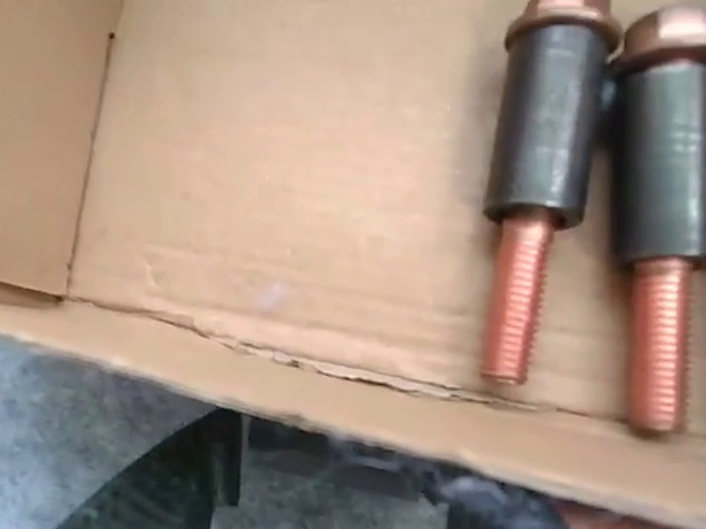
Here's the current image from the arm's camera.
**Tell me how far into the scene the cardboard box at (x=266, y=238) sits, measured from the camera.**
Approx. 14.7 cm

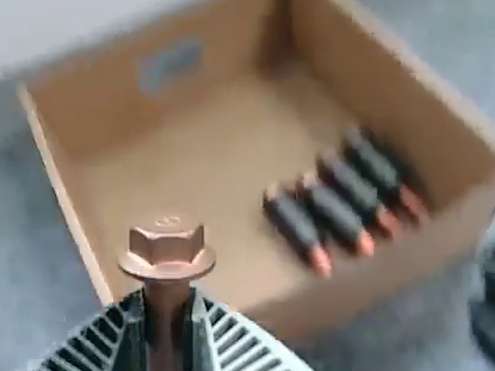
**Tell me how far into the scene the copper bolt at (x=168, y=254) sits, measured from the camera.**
Approx. 11.6 cm

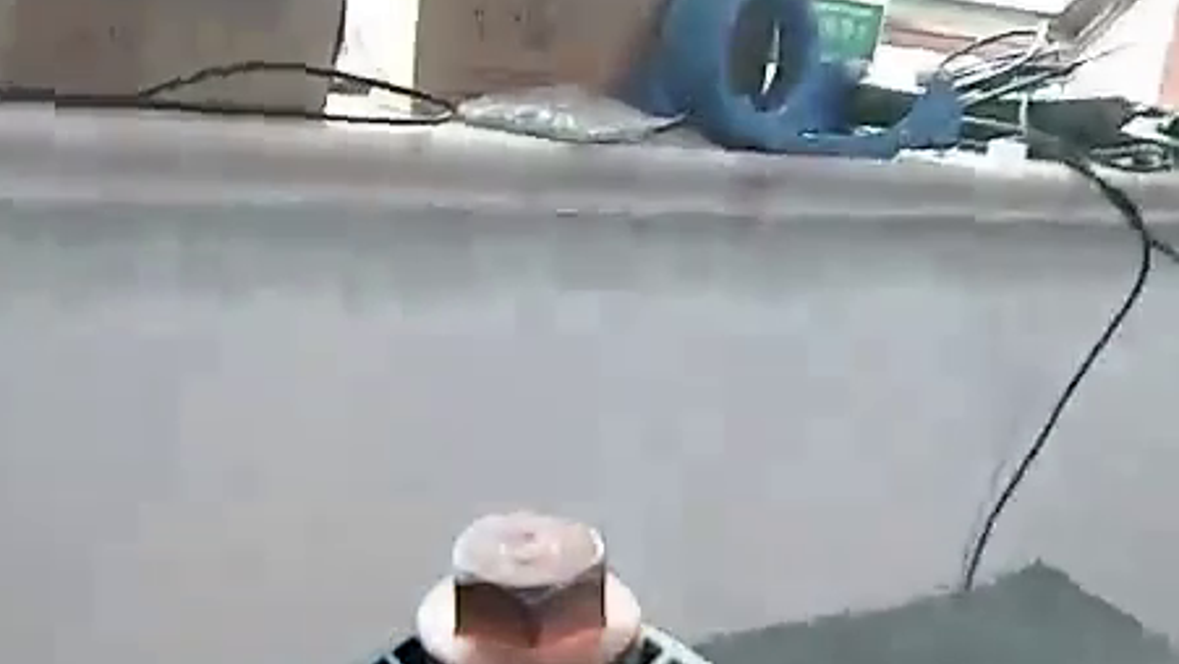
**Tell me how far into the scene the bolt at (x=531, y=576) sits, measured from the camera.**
Approx. 11.8 cm

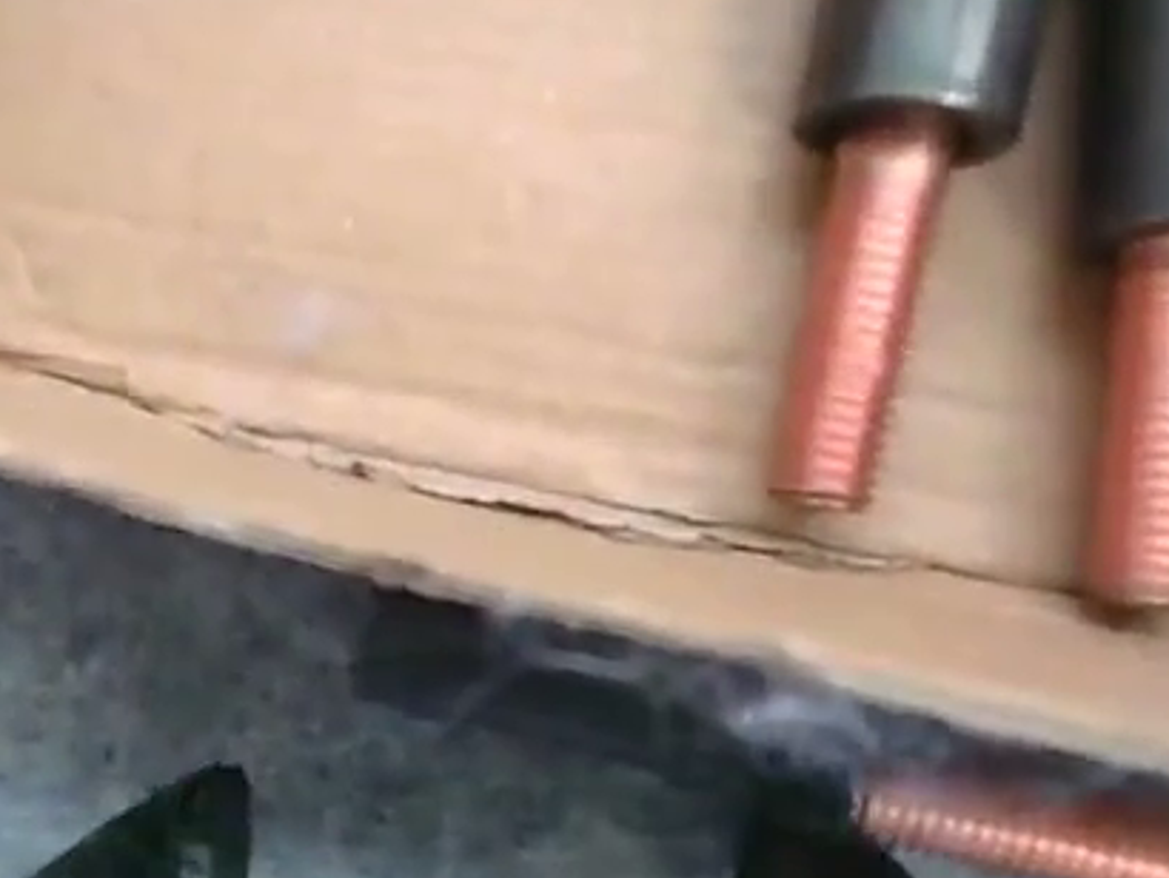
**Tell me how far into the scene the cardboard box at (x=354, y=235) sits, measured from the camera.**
Approx. 13.3 cm

